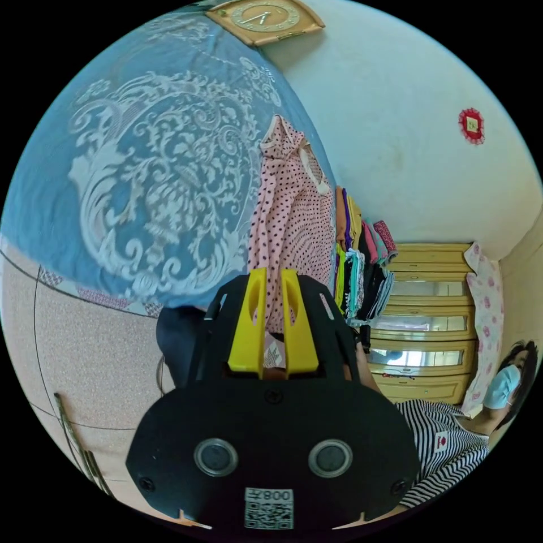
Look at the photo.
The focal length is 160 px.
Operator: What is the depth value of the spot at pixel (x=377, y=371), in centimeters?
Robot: Roughly 182.0 centimeters
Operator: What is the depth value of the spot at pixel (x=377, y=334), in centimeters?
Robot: Roughly 202.7 centimeters
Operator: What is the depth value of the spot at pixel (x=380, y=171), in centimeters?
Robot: Roughly 114.1 centimeters
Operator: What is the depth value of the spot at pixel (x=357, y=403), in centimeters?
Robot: Roughly 4.3 centimeters
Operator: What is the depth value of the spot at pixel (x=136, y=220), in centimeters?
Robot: Roughly 17.2 centimeters
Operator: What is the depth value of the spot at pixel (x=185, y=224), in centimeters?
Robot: Roughly 24.5 centimeters
